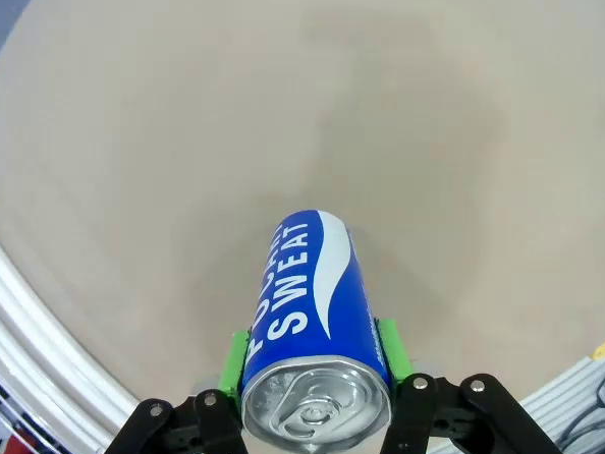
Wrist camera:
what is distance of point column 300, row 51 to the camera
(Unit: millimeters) 222
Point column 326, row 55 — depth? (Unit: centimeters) 22
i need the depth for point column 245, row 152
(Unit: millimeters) 248
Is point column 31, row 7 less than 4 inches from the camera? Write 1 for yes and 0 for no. 0
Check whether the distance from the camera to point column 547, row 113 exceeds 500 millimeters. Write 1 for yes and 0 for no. 0
